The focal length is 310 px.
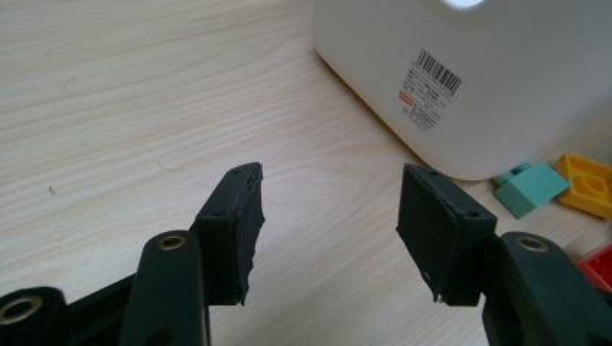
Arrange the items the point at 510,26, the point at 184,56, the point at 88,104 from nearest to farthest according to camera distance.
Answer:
the point at 510,26
the point at 88,104
the point at 184,56

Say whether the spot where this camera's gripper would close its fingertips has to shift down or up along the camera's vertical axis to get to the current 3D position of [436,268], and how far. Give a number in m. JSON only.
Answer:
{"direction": "down", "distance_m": 0.018}

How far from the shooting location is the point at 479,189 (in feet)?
0.60

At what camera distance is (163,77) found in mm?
211

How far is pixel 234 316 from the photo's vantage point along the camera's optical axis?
0.13m

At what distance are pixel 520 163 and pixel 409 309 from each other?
0.326ft

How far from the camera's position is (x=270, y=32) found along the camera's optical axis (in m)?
0.25

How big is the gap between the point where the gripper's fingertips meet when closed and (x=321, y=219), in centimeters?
5.0

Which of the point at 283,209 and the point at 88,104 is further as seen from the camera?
the point at 88,104

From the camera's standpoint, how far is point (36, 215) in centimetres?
14.7

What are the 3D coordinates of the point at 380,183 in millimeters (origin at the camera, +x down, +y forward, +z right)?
(6, 177, 42)

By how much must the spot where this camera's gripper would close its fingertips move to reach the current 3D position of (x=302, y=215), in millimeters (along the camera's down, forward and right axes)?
(14, 47, -11)

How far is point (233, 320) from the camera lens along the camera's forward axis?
0.13 meters

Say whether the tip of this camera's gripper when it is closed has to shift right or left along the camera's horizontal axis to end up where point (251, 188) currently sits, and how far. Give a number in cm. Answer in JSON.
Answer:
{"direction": "left", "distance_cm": 2.5}

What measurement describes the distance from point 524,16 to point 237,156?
14.2cm

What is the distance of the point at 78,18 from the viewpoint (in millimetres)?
239

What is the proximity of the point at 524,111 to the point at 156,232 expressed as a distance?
0.563 ft

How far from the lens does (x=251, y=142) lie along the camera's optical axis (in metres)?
0.18

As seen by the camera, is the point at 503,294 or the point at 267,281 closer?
the point at 503,294

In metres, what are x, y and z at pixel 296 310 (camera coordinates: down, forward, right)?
(0.059, 0.134, -0.004)

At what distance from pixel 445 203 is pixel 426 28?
0.09 m

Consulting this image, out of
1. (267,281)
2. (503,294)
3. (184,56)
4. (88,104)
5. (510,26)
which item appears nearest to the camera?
(503,294)

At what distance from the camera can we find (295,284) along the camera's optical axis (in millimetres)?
140

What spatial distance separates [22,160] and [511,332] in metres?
0.22

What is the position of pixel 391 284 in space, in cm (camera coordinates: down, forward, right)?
(5.2, 14.5, 4.0)

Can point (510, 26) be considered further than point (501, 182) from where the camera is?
No

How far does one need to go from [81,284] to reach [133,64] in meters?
0.15
